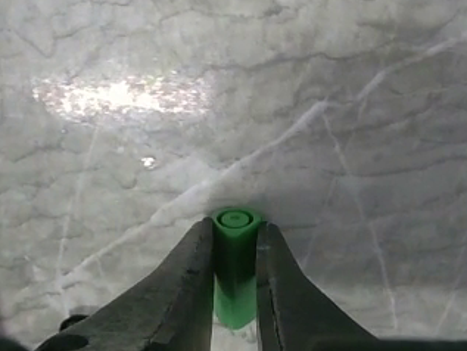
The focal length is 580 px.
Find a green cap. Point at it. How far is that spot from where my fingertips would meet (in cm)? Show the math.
Where the fingertips would meet: pixel (234, 238), depth ≈ 14.9 cm
Green cap: pixel (234, 264), depth ≈ 14.3 cm
Forward = object depth - fingertip depth = 14.3 - 14.9 = -0.6 cm
Right of the fingertips ≈ 0.0 cm
Down from the fingertips ≈ 0.6 cm
Distance = sqrt(forward^2 + right^2 + down^2) = sqrt((-0.6)^2 + 0.0^2 + 0.6^2) = 0.8 cm
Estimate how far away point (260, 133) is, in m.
0.14
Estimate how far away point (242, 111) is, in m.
0.14
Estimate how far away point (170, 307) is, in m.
0.09
